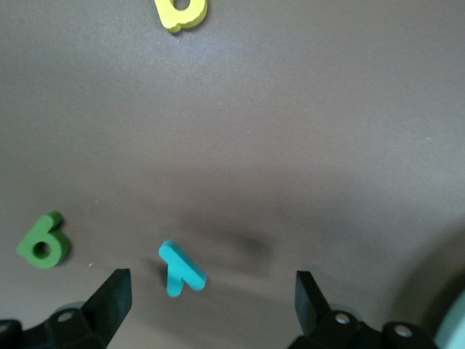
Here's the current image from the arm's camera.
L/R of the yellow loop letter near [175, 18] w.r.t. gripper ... left
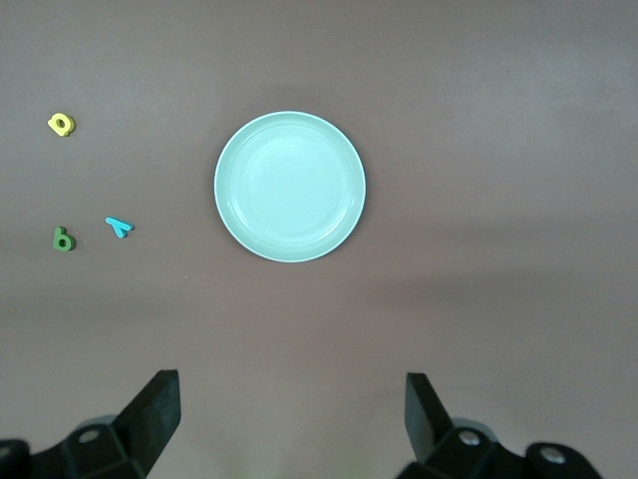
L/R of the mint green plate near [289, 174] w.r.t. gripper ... left
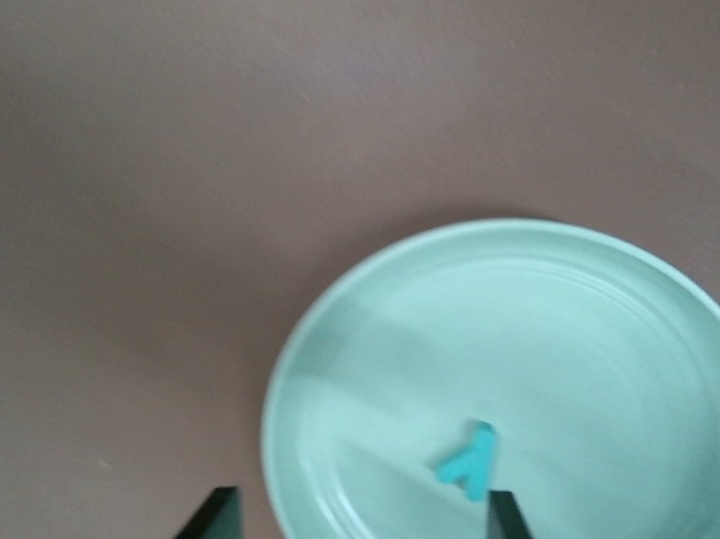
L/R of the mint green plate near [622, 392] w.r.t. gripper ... right
